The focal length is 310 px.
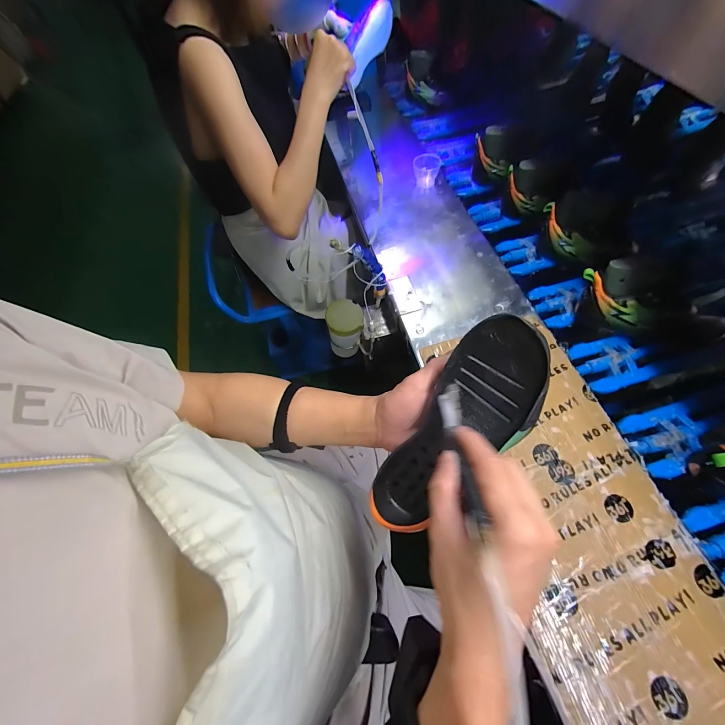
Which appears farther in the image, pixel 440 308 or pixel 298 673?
pixel 440 308

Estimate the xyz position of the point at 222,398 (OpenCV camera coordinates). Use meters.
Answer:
(-0.172, 0.044, 0.380)

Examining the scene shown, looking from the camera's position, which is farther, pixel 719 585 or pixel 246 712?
pixel 719 585

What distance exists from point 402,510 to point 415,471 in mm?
41

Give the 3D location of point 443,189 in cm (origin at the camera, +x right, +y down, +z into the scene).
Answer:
(20.0, -42.5, 75.9)

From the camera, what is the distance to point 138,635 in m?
0.17

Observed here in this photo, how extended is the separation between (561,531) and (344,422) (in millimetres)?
322

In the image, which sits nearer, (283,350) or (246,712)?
(246,712)

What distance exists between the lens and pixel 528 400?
0.29m

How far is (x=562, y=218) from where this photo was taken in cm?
61.0

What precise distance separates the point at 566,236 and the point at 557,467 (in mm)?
458

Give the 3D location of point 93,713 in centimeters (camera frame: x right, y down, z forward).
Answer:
(-12.5, 16.4, 14.4)

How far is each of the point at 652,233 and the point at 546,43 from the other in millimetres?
795

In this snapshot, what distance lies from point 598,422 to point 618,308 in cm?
21.6

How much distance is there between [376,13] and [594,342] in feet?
2.60

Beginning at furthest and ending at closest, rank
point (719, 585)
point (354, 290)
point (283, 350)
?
1. point (283, 350)
2. point (354, 290)
3. point (719, 585)

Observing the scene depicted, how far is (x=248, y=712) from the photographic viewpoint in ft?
0.55

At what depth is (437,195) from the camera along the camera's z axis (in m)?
0.76

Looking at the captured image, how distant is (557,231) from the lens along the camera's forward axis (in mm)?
628

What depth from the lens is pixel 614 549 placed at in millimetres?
394

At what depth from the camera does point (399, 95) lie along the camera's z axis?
1.08 meters

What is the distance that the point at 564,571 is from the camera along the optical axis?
0.39 m

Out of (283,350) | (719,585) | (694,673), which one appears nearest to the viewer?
(694,673)
